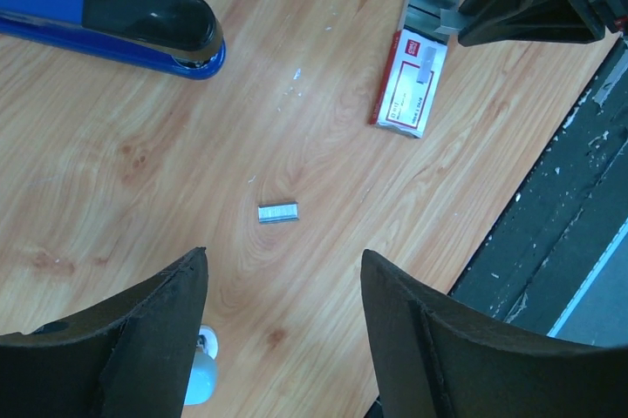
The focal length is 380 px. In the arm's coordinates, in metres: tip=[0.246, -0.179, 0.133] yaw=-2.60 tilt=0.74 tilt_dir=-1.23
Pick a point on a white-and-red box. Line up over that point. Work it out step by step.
White-and-red box: at (414, 64)
Where the gripper would land: (250, 207)
Offset right in the picture ≈ 0.114 m
Offset up in the picture ≈ 0.103 m
Picture right, in the arm's axes = (cos(yaw), sin(yaw)) = (cos(-2.60), sin(-2.60)) = (-0.857, -0.516)
Picture up, in the arm's axes = (-sin(yaw), cos(yaw)) = (0.516, -0.857)
Move = offset right * picture right + offset up * picture up = 0.114 * (-0.857, -0.516) + 0.103 * (0.516, -0.857) = (-0.045, -0.147) m
New position = tip + move = (0.246, -0.179) + (-0.045, -0.147) = (0.201, -0.326) m
Distance to move = sqrt((-0.045)^2 + (-0.147)^2) = 0.154 m
Lined up to begin with (within 0.02 m)? 0.154 >= 0.02, so no
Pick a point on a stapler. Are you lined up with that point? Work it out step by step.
Stapler: at (160, 35)
Where the gripper would land: (250, 207)
Offset right in the picture ≈ -0.052 m
Offset up in the picture ≈ 0.096 m
Picture right, in the arm's axes = (cos(yaw), sin(yaw)) = (cos(-2.60), sin(-2.60)) = (-0.857, -0.516)
Picture up, in the arm's axes = (-sin(yaw), cos(yaw)) = (0.516, -0.857)
Move = offset right * picture right + offset up * picture up = -0.052 * (-0.857, -0.516) + 0.096 * (0.516, -0.857) = (0.094, -0.055) m
New position = tip + move = (0.246, -0.179) + (0.094, -0.055) = (0.340, -0.234) m
Distance to move = sqrt(0.094^2 + (-0.055)^2) = 0.109 m
Lined up (within 0.02 m)? 0.109 >= 0.02, so no
